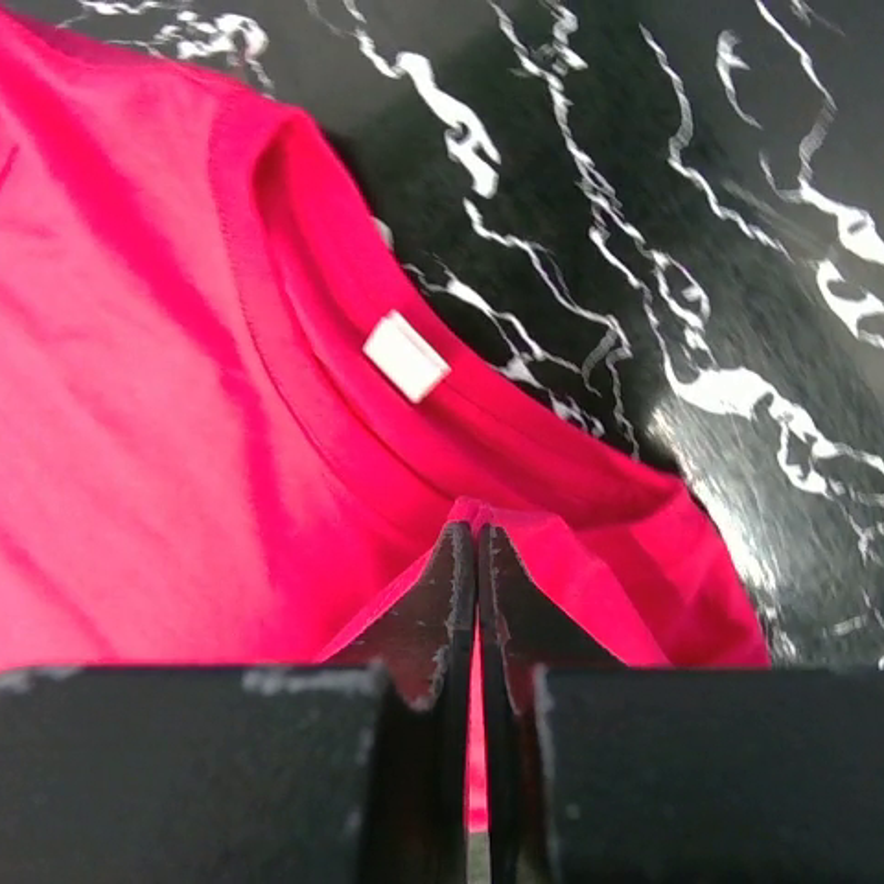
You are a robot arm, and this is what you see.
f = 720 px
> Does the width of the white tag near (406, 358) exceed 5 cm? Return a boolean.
false
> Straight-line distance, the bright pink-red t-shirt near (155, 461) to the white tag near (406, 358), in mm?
115 mm
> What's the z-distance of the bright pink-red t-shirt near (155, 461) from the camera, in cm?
28.1 cm
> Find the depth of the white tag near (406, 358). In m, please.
0.241 m
